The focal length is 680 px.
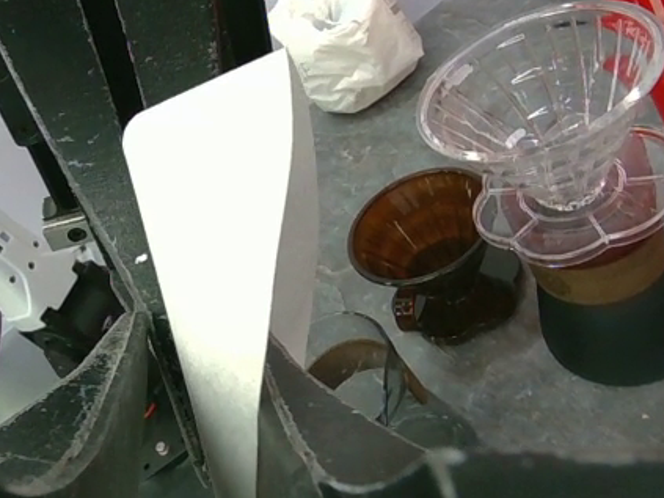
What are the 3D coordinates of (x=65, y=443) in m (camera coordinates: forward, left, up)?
(0.075, 0.031, -0.023)

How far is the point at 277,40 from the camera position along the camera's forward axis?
0.75 m

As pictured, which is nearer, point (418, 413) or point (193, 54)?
point (193, 54)

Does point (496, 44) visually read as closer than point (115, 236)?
No

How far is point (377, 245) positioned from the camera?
0.52 metres

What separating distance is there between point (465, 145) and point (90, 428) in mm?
290

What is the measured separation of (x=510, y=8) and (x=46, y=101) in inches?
27.51

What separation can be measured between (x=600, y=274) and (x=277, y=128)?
283 millimetres

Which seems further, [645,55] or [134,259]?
[645,55]

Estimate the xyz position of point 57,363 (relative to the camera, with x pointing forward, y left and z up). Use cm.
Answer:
(52.3, 22.4, -9.4)

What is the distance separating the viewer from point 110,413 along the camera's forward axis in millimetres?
89

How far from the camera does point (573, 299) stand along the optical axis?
15.79 inches

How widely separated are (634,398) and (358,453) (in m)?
0.40

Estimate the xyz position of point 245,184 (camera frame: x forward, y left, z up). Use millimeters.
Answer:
(135, 18, 13)

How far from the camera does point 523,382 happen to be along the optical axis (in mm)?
469

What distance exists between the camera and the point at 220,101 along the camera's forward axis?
13.9 centimetres

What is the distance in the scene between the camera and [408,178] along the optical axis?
20.46 inches

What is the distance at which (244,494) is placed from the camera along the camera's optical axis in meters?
0.12

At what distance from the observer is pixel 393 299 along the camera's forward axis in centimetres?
56.3

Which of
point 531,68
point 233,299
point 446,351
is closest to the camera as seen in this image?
point 233,299

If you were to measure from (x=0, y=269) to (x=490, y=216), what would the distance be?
0.34 metres

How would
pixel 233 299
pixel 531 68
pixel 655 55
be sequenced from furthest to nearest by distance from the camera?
pixel 531 68 → pixel 655 55 → pixel 233 299

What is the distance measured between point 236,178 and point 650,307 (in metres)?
0.33
